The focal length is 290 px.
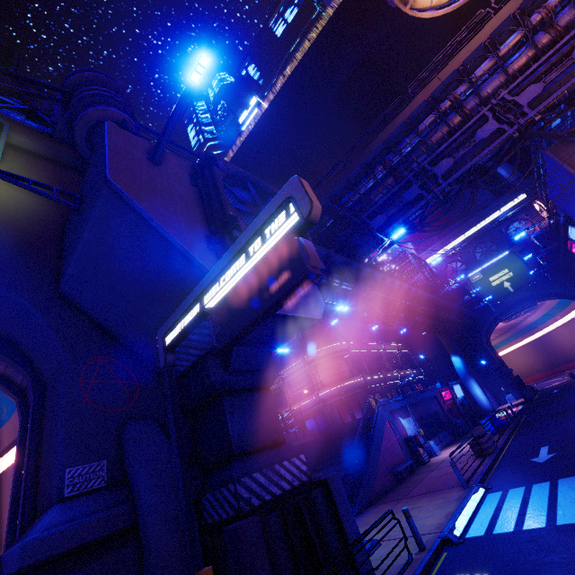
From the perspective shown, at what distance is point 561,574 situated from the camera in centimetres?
586

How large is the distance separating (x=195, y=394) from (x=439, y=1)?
88.0 ft

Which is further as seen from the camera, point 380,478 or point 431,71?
point 431,71

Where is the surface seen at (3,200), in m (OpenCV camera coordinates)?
(-10.09, -3.08, 10.20)

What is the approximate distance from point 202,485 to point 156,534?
6.84ft

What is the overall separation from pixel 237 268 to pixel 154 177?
504 cm

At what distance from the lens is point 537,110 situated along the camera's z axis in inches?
590

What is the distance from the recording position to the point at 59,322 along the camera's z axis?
30.1 feet

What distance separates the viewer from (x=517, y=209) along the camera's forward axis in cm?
4631

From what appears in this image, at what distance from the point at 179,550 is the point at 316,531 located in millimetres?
3492

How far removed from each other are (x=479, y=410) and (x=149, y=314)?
46.9 m

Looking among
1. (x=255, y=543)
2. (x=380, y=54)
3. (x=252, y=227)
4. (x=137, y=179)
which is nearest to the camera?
(x=252, y=227)

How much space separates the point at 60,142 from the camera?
1317 centimetres

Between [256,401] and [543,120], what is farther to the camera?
[543,120]

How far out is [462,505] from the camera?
35.8 feet

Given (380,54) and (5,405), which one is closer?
(5,405)

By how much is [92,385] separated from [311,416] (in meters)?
30.1

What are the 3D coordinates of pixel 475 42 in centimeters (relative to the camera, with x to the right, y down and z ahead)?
(1037, -1349, 1584)

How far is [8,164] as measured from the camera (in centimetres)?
1116

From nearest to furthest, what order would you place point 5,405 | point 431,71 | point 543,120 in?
point 5,405 < point 543,120 < point 431,71

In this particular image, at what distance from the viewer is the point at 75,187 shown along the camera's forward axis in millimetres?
12703

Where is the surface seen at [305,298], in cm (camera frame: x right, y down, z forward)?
(62, 40, 1015)

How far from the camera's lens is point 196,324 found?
6430 millimetres
